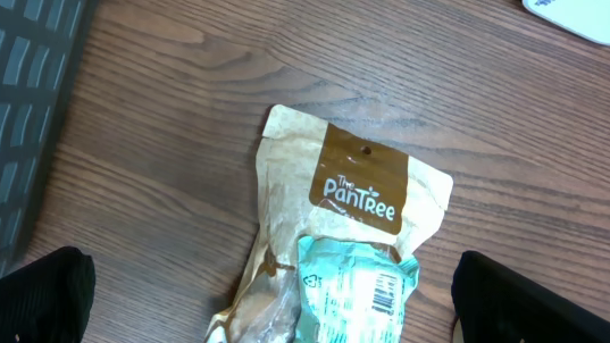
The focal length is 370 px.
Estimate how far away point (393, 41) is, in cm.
28.7
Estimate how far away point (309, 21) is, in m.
0.287
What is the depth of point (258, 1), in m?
0.287
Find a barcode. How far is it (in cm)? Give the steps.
Location: (386, 281)
Opposite edges: (382, 311), (388, 272)
Apparent span = sqrt((388 - 382)^2 + (311 - 272)^2) = 39 px
Physical span ≈ 2.5 cm
Distance = focal length * physical span / apparent span = 370 * 2.5 / 39 = 23.7 cm
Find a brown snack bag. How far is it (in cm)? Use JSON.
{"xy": [347, 190], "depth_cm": 25.7}
